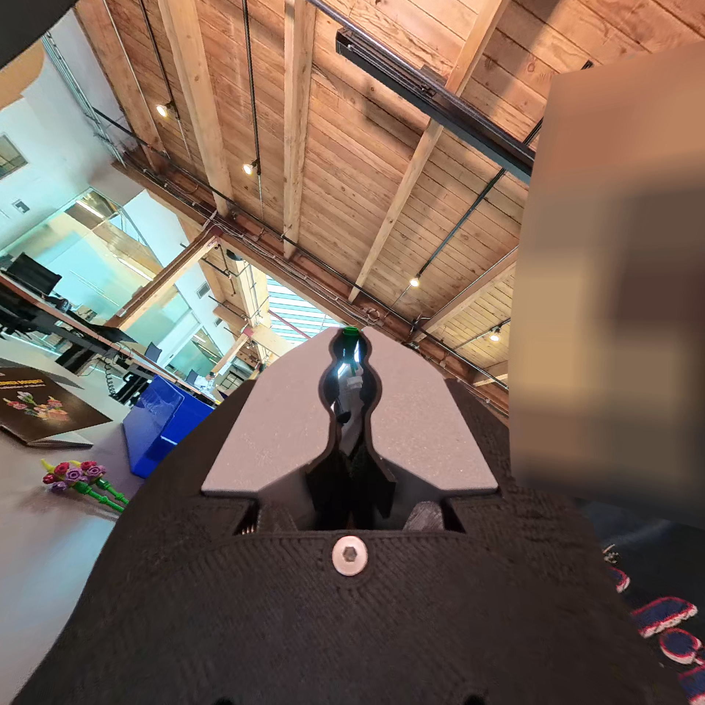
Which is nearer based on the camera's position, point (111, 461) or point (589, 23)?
point (111, 461)

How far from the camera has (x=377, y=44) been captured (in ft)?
6.032

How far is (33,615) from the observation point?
135 mm

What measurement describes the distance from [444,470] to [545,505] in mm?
20

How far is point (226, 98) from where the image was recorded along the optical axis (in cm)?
333.1

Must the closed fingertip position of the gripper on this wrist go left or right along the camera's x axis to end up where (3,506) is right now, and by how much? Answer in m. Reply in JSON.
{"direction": "left", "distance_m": 0.218}

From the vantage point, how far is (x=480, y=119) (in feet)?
6.052

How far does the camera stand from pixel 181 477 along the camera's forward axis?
66 mm

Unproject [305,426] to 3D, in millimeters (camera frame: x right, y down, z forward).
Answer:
(-12, 20, 78)

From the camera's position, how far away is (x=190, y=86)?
308.1 centimetres

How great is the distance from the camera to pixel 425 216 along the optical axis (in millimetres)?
3135

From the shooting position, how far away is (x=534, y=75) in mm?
1873

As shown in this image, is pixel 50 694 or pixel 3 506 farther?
pixel 3 506

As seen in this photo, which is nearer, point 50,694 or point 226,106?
point 50,694

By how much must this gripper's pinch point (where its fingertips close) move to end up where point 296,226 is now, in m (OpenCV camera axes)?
(-0.824, -1.854, 4.213)

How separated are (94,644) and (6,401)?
1.288ft

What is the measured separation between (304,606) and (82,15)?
543.9 cm

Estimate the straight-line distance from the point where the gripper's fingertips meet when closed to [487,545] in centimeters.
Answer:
10.5

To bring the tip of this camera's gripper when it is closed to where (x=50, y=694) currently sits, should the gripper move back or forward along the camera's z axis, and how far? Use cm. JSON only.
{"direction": "back", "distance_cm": 10.4}

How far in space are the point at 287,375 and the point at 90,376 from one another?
5655 millimetres

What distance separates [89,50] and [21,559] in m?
6.044

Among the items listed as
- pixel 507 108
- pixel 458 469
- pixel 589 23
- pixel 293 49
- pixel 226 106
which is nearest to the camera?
pixel 458 469

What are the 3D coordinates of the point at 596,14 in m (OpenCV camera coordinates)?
(1.298, -1.802, 1.575)

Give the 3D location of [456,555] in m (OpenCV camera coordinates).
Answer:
(0.017, 0.034, 0.049)

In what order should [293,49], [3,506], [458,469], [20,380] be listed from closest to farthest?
[458,469], [3,506], [20,380], [293,49]

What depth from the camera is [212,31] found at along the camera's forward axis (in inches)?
110.01

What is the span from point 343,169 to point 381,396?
3728 millimetres
